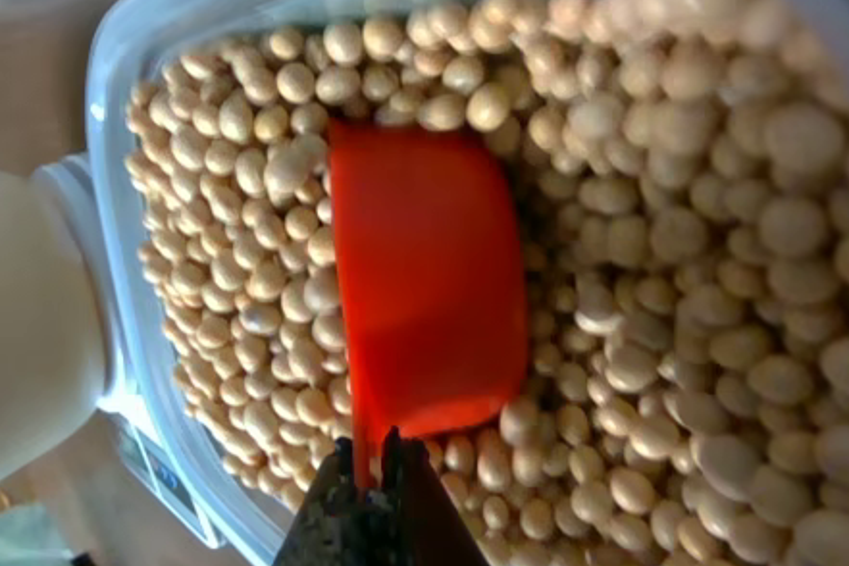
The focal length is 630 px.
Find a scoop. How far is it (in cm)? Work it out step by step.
Location: (424, 230)
Endpoints: (417, 130), (444, 431)
Size in the image = √((444 - 417)² + (431 - 130)²) = 302 px
Real size ≈ 4.8 cm
Depth = focal length · real size / size in the image = 630 · 4.8 / 302 = 10.0 cm
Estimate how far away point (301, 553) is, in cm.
6.6
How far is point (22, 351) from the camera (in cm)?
27.0
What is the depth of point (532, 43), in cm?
7.8
